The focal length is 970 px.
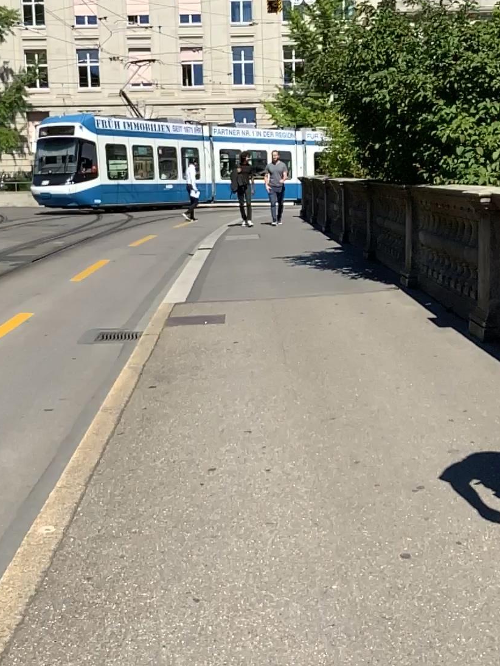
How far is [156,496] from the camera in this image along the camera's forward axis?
13.0 ft

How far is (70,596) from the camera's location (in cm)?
311

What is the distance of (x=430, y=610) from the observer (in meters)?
2.88

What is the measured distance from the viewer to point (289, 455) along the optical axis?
447cm

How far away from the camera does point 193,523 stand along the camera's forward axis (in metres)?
3.67

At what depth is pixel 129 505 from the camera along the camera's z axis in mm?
3882

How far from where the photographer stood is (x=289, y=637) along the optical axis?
2.76 meters

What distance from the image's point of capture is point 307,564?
10.7 ft
